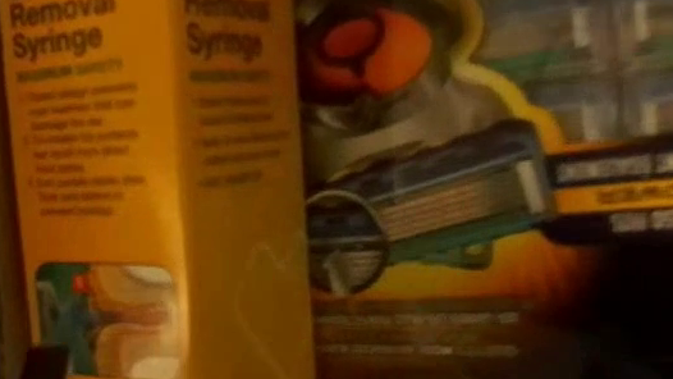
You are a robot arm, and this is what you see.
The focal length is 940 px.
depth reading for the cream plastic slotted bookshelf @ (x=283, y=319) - no cream plastic slotted bookshelf in view
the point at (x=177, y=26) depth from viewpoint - 167 millimeters
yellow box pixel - (x=151, y=108)
